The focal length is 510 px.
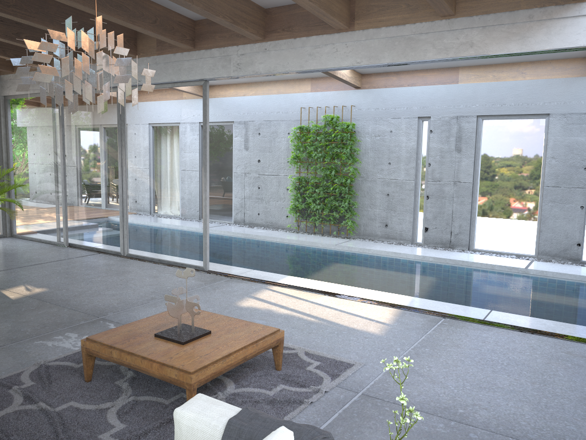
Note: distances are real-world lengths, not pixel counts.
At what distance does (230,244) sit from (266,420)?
786 cm

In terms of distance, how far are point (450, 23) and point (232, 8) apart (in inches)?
94.7

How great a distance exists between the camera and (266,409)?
3424 millimetres

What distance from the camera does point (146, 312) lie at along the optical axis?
5482 mm

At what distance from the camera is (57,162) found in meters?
9.06

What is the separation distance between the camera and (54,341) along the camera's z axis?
15.1 feet

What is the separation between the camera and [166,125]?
301 inches

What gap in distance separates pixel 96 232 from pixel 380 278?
4.90 metres

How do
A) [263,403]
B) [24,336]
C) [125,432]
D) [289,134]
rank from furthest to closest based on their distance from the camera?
[289,134] > [24,336] > [263,403] > [125,432]

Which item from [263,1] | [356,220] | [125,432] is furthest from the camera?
[356,220]

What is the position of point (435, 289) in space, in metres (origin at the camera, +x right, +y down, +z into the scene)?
(1.96, 0.94, 6.95)

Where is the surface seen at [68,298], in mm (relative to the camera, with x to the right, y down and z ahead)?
(-2628, 921, 5938)

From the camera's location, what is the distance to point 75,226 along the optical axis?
9.09 metres

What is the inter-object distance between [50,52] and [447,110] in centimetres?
679

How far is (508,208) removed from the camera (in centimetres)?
908

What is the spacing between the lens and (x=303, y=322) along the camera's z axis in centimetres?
526

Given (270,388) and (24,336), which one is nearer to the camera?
(270,388)

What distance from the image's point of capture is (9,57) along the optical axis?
8224 millimetres

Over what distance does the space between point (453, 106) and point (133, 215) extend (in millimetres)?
6014

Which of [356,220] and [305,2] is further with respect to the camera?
[356,220]

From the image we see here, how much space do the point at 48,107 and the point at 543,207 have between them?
29.0 ft

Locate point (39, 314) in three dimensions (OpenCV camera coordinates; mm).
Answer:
(-2672, 993, 5355)

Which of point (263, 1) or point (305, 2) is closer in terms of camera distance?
point (305, 2)
